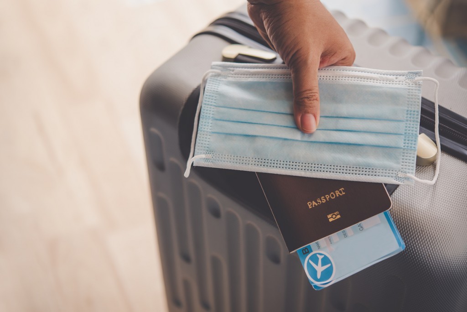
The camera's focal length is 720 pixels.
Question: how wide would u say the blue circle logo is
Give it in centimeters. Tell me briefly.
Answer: 2.6 cm

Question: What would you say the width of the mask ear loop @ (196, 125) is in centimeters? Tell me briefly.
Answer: Looks like 0.3 cm.

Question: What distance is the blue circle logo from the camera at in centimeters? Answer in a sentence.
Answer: The camera is 56.0 cm from the blue circle logo.

